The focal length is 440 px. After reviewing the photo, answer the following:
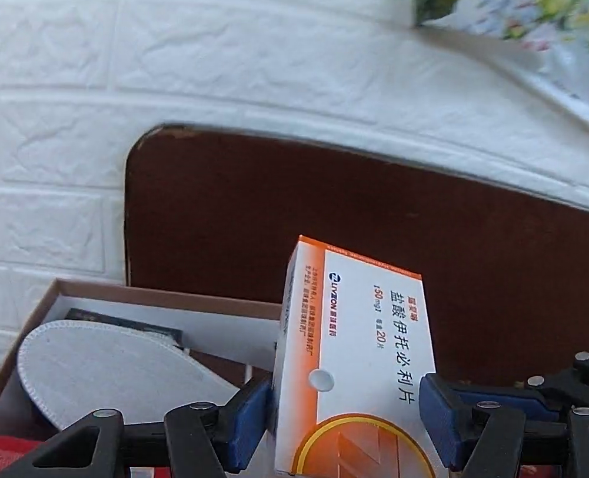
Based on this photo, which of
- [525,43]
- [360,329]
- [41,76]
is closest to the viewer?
[360,329]

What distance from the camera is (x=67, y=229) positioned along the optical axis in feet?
1.077

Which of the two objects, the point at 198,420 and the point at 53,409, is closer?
the point at 198,420

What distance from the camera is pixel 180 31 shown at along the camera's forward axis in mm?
271

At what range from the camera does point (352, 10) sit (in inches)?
10.78

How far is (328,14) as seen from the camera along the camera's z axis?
0.900 ft

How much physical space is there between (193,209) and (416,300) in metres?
0.187

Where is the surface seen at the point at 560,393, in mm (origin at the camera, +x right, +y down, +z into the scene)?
(99, 56, 135)

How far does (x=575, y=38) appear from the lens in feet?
0.856

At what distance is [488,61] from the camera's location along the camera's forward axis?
11.32 inches

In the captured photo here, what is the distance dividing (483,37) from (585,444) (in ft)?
0.849

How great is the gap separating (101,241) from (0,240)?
0.337 feet

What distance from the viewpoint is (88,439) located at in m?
0.083

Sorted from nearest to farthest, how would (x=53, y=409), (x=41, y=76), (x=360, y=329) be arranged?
1. (x=360, y=329)
2. (x=53, y=409)
3. (x=41, y=76)

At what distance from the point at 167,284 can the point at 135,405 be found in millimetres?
142

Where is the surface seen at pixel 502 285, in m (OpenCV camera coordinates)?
(0.186, 0.039, 0.362)

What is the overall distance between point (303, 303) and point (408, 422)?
0.059m

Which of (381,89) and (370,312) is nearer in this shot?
(370,312)

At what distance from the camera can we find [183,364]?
237 millimetres

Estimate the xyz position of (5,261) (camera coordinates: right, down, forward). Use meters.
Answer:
(-0.263, 0.013, 0.335)

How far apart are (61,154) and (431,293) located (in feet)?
1.061

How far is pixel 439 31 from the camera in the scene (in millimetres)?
276

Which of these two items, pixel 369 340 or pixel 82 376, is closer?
pixel 369 340
